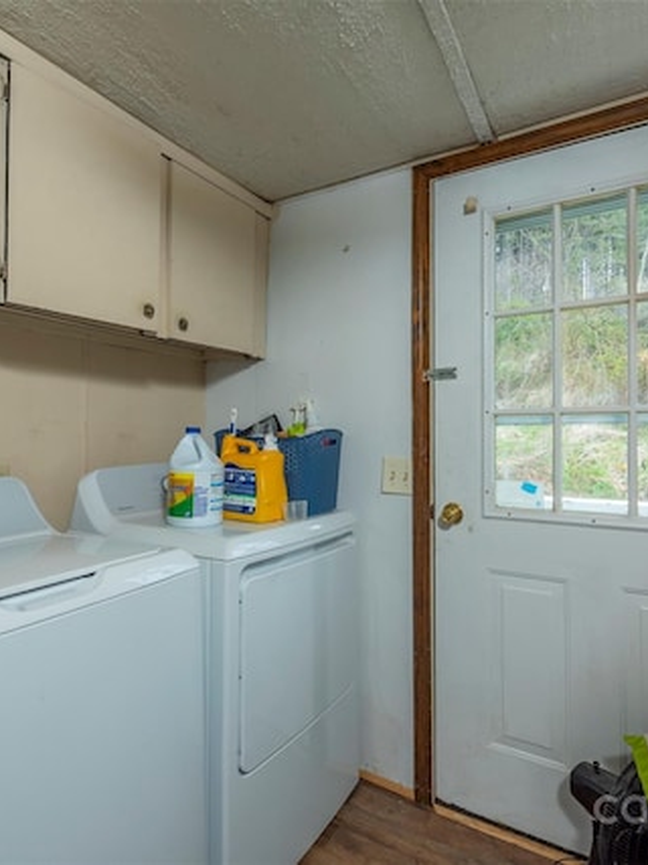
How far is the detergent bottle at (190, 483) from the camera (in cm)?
144.6
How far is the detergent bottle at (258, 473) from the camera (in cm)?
155.9
